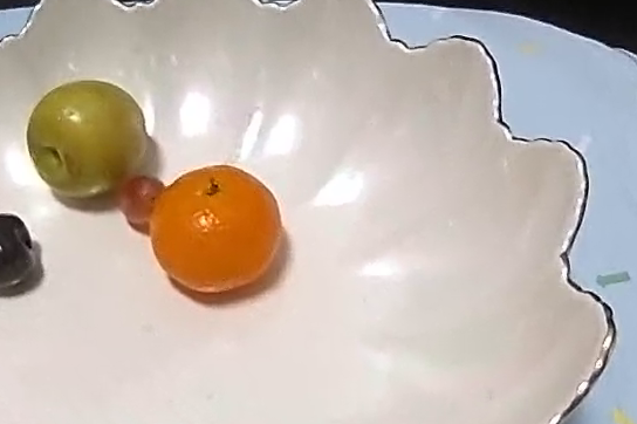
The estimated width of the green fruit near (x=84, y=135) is 4.7 centimetres.
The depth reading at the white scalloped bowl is 22.9 centimetres.
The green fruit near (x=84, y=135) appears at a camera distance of 26.6 centimetres.
